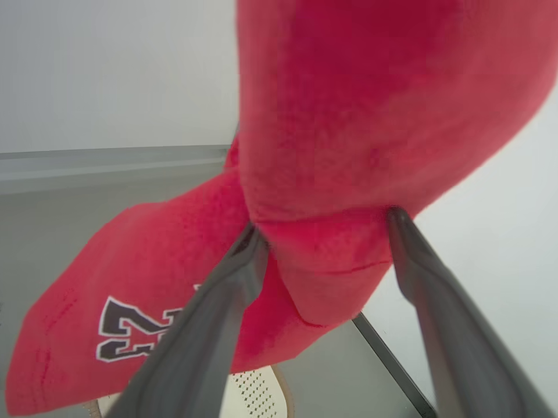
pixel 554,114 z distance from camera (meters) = 0.362
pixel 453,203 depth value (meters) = 0.499
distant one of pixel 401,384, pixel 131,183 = pixel 131,183
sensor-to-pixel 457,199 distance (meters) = 0.493
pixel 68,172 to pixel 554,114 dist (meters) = 0.978
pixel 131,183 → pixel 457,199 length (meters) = 0.830
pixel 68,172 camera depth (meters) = 0.738
